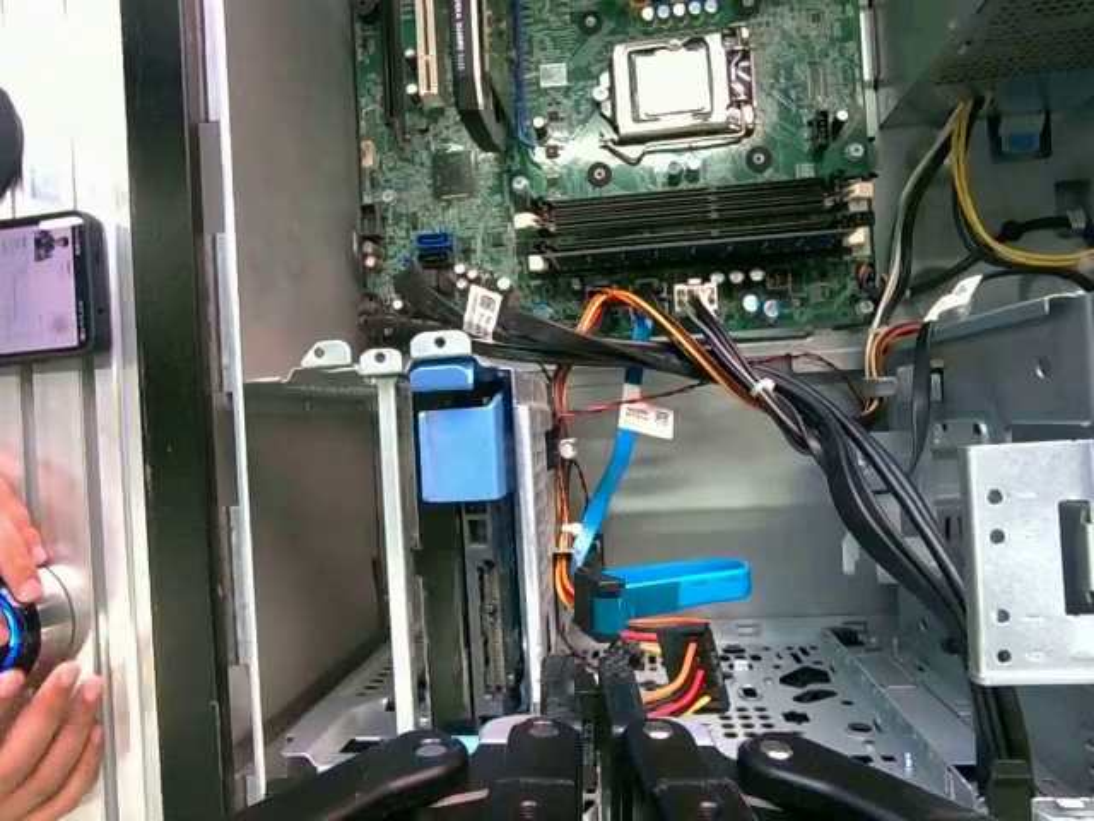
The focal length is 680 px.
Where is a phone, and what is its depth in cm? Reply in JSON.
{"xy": [55, 315], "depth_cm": 36.6}
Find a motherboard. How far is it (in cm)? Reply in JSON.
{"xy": [559, 149], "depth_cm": 32.6}
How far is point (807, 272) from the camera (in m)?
0.312
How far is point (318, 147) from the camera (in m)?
0.298
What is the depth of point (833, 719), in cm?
24.2
